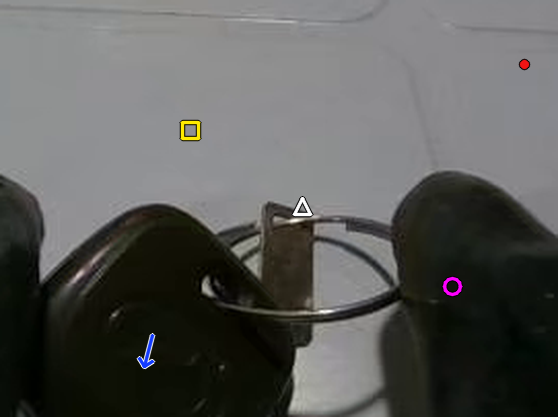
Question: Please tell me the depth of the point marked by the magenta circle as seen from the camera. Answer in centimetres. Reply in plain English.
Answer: Depth: 9.2 centimetres.

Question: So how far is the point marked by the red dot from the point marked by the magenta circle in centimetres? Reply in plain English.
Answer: Looks like 7.4 centimetres.

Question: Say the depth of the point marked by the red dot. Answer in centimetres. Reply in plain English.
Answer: The camera is 15.3 centimetres from the point marked by the red dot.

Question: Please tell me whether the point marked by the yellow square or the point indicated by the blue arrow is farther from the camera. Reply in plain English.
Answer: The point marked by the yellow square, I'd say.

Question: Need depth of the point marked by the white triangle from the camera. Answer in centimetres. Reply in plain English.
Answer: Roughly 13.2 centimetres from the viewpoint.

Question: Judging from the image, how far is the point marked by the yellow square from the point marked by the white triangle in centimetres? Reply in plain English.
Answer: Around 2.4 centimetres.

